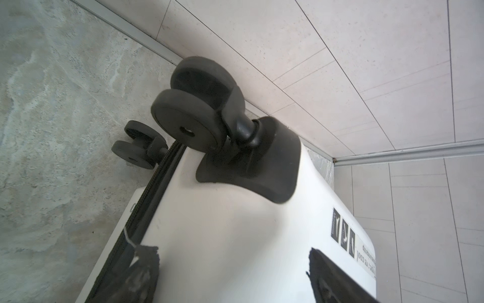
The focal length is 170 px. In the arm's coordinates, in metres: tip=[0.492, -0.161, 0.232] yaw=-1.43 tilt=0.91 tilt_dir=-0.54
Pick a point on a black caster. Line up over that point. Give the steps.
Black caster: pixel (143, 153)
Where the gripper would land: (142, 219)
Offset right in the image ≈ -0.016 m
Offset up in the image ≈ 0.084 m
Image right, in the arm's axes = (cos(yaw), sin(yaw)) = (cos(-1.43), sin(-1.43)) = (0.140, -0.990)
Image up, in the arm's axes = (-sin(yaw), cos(yaw)) = (0.990, 0.140)
Move = offset right × image right + offset up × image up = -0.016 × (0.140, -0.990) + 0.084 × (0.990, 0.140) = (0.081, 0.028) m
Target = tip + move = (0.492, -0.161) + (0.081, 0.028) = (0.573, -0.133) m
Length of the move = √(0.081² + 0.028²) = 0.086 m
Already lined up (within 0.02 m)? 0.086 ≥ 0.02, so no
